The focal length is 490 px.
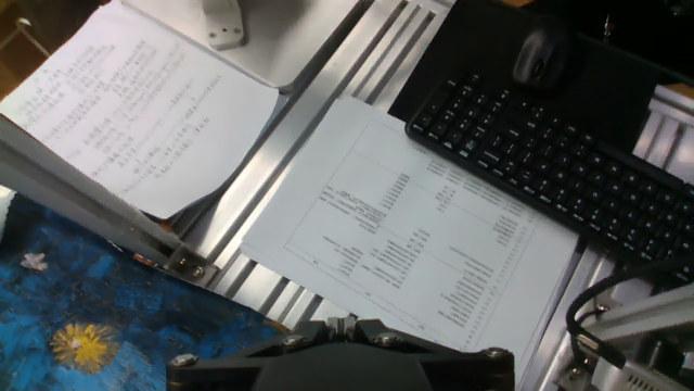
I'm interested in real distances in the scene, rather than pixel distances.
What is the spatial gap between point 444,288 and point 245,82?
33.4cm

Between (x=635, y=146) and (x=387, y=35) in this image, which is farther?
(x=387, y=35)

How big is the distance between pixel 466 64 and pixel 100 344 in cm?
50.0

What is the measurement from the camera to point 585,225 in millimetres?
489

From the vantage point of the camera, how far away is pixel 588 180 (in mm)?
505

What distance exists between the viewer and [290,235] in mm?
519

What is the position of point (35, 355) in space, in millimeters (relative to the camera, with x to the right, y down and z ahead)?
(-310, 162, 483)

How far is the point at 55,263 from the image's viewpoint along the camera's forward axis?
520mm

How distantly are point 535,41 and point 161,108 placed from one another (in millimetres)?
439

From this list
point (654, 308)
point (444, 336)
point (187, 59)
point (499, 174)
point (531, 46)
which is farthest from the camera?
point (187, 59)

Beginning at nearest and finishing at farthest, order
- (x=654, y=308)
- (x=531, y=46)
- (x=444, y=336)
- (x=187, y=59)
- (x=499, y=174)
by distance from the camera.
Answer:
(x=654, y=308), (x=444, y=336), (x=499, y=174), (x=531, y=46), (x=187, y=59)

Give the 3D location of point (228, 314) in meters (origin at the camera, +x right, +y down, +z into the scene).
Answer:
(-0.122, 0.123, 0.490)

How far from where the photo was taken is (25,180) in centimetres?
28.6

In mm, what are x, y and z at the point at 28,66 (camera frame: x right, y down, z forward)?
(-1002, -386, 1532)

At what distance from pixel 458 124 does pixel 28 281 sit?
48.4cm

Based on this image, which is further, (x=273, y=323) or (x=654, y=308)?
(x=273, y=323)

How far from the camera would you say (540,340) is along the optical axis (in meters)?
0.470

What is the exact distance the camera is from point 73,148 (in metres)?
0.567

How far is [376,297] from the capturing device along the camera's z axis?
19.29 inches

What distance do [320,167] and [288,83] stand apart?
0.114 meters

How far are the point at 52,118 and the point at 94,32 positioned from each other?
13.1cm

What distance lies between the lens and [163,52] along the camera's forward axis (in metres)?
0.616

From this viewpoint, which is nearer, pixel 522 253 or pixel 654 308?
pixel 654 308
